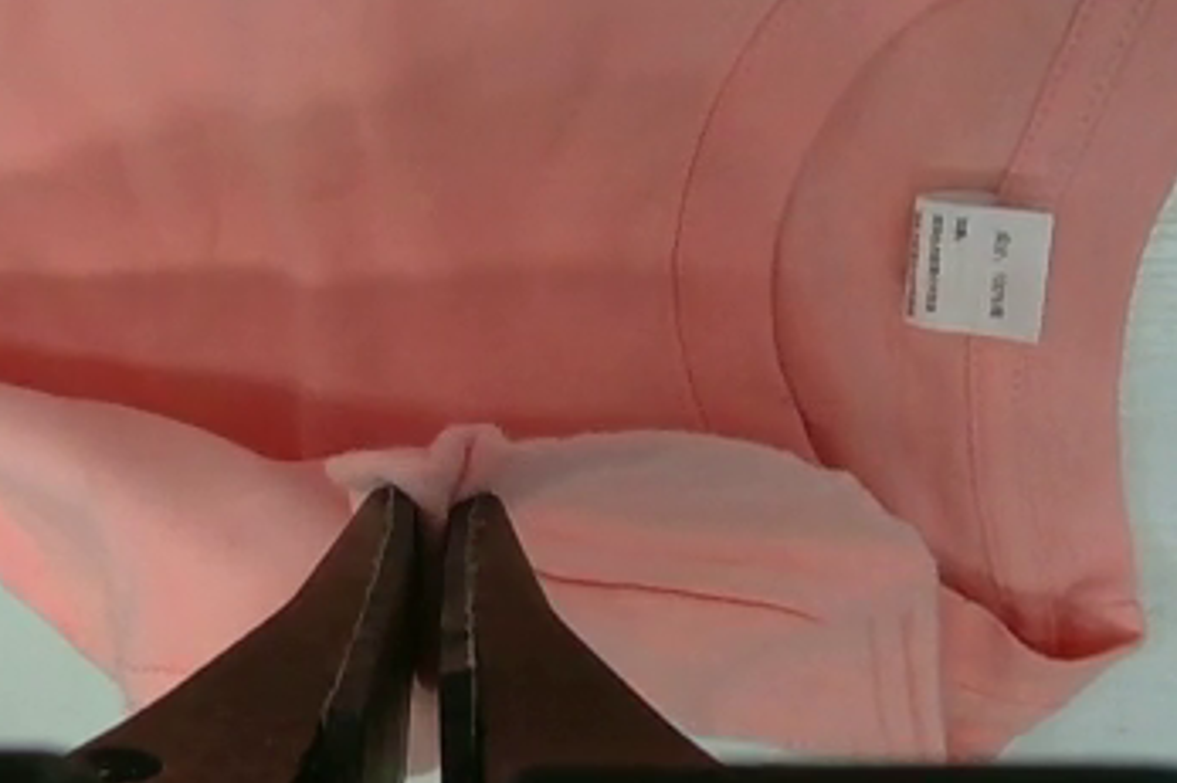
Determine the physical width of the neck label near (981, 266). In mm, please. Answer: 24 mm
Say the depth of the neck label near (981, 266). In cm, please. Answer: 25.3 cm
